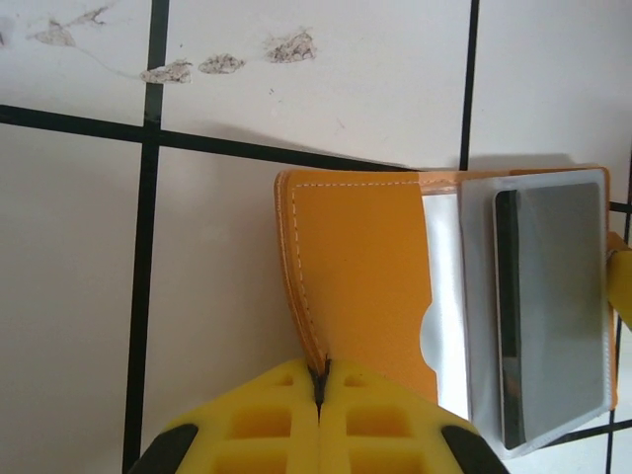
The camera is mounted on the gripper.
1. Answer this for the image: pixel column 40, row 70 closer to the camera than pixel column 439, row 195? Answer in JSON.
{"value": true}
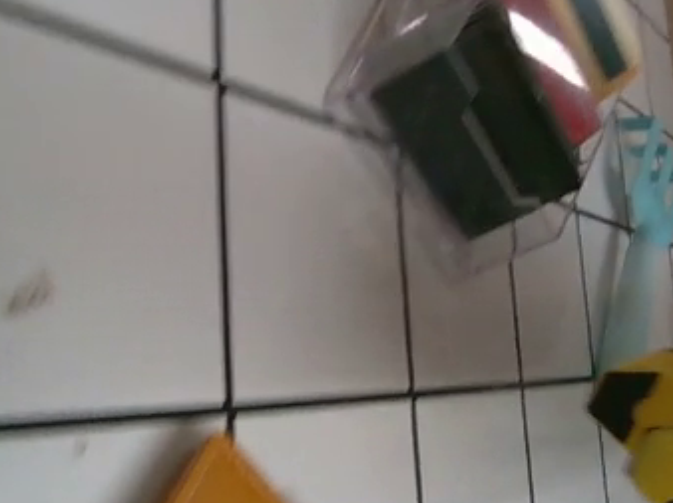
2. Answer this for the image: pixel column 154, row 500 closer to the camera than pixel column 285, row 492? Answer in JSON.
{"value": true}
